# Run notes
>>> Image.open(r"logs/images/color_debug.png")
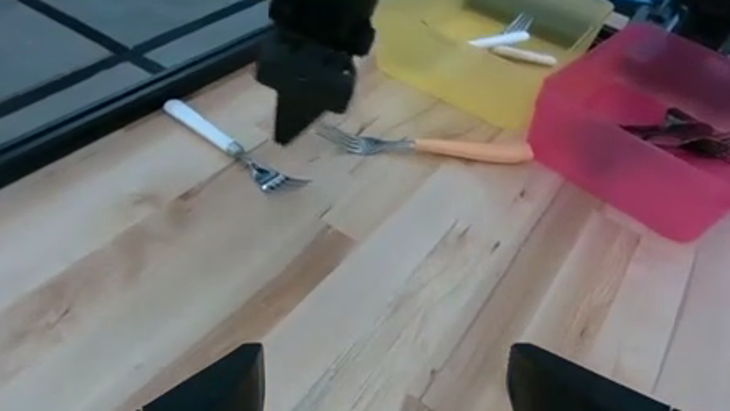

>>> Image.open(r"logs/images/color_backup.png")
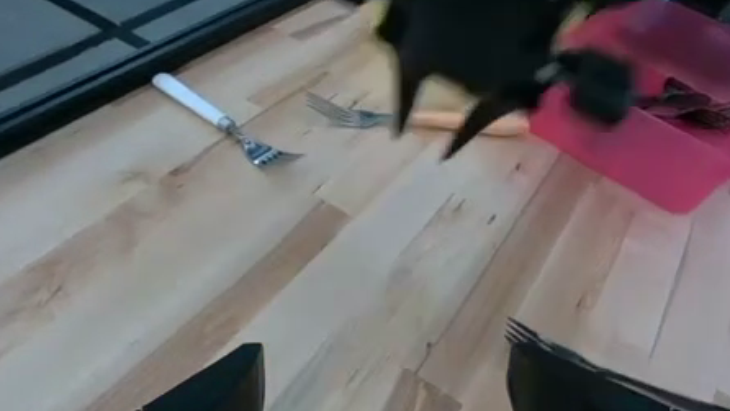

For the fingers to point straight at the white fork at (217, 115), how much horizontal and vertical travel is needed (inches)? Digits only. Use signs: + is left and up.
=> [4.4, 1.2]
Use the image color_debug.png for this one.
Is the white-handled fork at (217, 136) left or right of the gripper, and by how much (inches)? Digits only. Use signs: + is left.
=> 4.5
